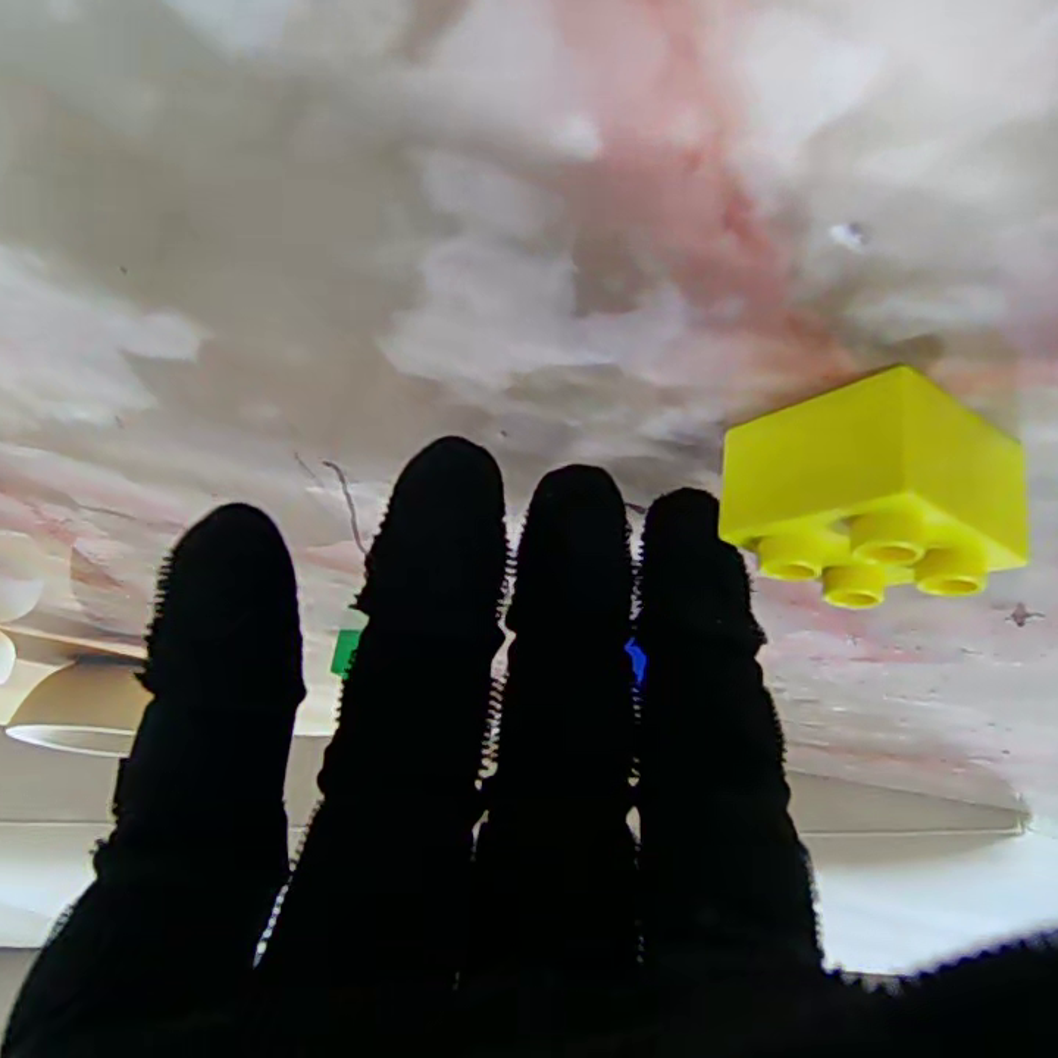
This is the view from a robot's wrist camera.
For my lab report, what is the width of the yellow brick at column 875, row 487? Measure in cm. 3.2 centimeters
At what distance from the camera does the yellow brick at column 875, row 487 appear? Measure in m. 0.105 meters
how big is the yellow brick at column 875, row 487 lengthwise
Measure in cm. 4.5 centimeters
